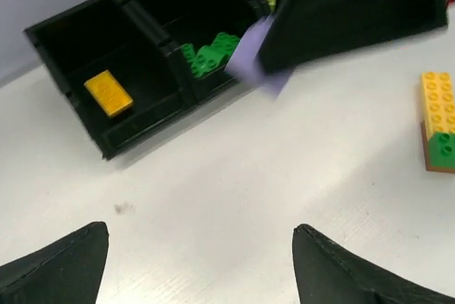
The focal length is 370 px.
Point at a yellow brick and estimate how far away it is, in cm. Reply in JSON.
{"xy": [103, 86], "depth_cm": 44.0}
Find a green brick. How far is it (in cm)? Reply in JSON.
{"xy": [448, 148], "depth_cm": 36.9}
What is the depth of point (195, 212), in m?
0.385
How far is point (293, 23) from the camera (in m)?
0.155
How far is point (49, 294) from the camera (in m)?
0.098
